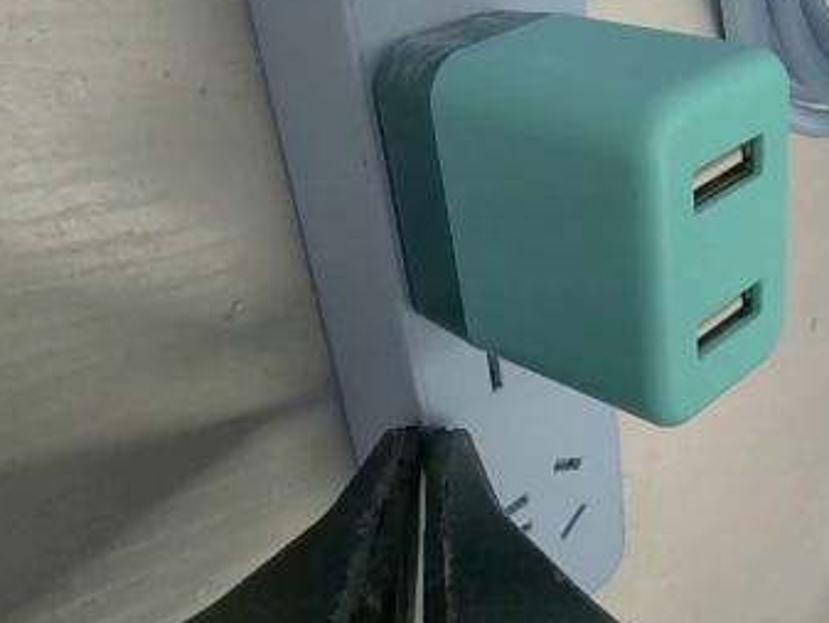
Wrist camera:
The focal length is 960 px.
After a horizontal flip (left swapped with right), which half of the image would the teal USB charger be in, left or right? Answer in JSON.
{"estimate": "left"}
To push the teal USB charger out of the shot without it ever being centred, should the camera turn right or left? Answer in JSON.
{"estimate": "left"}
